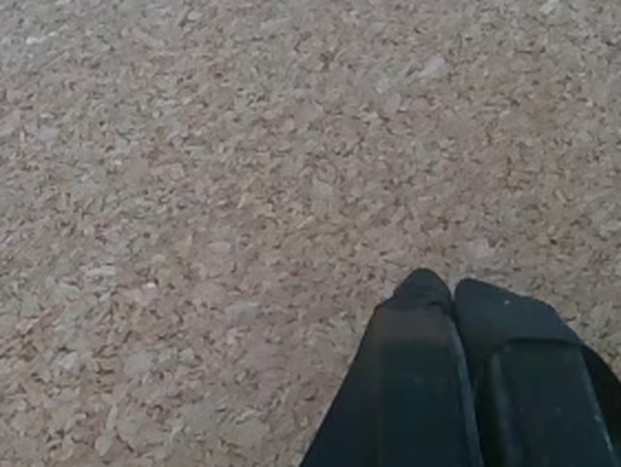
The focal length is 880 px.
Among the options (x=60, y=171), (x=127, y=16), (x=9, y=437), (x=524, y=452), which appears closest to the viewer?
(x=524, y=452)

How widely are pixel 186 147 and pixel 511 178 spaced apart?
0.046 metres

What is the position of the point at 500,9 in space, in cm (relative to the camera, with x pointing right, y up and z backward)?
(3.1, 3.7, -14.3)

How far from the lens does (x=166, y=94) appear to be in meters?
0.135

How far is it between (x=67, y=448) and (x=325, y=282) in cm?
3.6

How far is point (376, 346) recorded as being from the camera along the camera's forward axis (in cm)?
8.1

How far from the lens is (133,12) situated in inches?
5.82

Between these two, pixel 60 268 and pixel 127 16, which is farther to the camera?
pixel 127 16

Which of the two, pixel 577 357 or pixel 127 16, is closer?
pixel 577 357

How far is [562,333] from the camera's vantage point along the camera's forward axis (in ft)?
0.268

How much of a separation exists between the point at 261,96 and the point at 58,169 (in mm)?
31

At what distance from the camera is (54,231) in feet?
0.392

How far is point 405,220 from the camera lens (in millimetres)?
116

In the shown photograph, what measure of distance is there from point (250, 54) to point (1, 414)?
2.61 inches

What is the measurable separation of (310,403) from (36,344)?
0.113ft

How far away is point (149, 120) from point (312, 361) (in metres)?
0.048

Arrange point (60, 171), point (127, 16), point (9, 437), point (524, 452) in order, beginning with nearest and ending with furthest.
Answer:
point (524, 452) < point (9, 437) < point (60, 171) < point (127, 16)

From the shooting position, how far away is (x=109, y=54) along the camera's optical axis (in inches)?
5.57

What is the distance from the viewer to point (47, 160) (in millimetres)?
128

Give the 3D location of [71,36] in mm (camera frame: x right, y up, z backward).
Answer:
(-38, 32, -145)

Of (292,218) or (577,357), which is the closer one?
(577,357)

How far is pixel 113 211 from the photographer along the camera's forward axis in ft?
0.396

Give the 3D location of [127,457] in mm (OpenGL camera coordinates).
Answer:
(-20, -25, -98)
